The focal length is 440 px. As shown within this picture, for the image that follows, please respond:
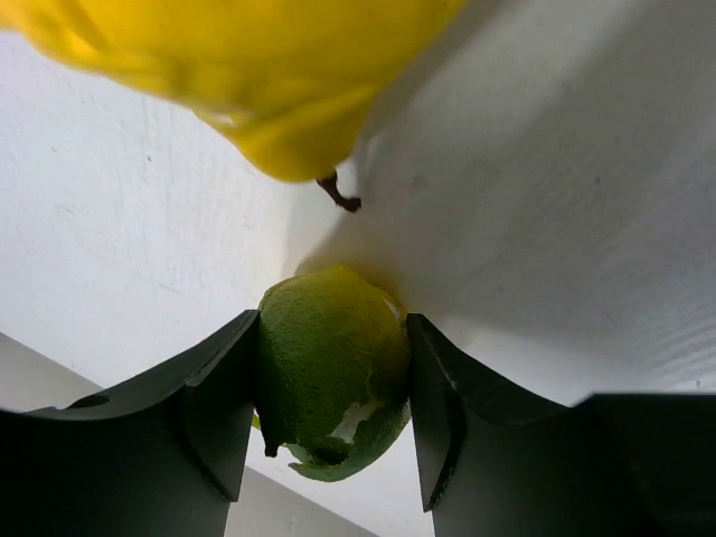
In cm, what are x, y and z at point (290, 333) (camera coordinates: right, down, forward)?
(-1.6, 1.7, 12.2)

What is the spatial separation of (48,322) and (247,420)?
14.19 inches

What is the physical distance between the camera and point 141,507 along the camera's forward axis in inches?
2.61

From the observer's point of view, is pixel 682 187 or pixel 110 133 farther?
pixel 110 133

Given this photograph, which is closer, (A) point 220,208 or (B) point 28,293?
(A) point 220,208

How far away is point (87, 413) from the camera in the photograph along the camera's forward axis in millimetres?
60

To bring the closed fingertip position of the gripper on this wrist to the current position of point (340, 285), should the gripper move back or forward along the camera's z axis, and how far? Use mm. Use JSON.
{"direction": "back", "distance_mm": 21}

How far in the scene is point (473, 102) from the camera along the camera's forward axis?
0.306 feet

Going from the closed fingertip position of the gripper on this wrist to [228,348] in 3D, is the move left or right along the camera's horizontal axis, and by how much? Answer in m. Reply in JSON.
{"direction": "left", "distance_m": 0.024}

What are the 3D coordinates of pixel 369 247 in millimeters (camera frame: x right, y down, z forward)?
(7, -8, 142)

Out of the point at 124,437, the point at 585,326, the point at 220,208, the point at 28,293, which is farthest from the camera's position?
the point at 28,293

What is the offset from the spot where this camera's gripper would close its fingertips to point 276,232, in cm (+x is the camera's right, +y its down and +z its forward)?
(-2.0, -3.1, 0.6)

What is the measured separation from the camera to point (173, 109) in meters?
0.129

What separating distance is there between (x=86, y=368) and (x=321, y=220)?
45.4 centimetres

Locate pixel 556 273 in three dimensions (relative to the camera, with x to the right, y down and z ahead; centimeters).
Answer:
(5.7, 0.0, 12.0)

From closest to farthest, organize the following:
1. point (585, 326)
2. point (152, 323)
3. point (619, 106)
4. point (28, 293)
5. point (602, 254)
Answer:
point (619, 106) < point (602, 254) < point (585, 326) < point (152, 323) < point (28, 293)

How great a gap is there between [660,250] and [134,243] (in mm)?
201

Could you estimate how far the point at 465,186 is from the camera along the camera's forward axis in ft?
0.361

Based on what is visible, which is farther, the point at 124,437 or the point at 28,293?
the point at 28,293

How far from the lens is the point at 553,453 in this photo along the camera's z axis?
46 mm

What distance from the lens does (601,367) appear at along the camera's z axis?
0.466ft

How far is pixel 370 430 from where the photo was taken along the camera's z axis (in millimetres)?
119

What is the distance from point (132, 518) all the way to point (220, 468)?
0.111 feet

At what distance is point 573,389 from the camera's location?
0.158 meters

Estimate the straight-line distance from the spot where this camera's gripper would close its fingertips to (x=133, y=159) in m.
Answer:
0.091

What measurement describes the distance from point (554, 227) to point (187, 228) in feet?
0.440

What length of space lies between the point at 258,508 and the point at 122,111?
1.977 feet
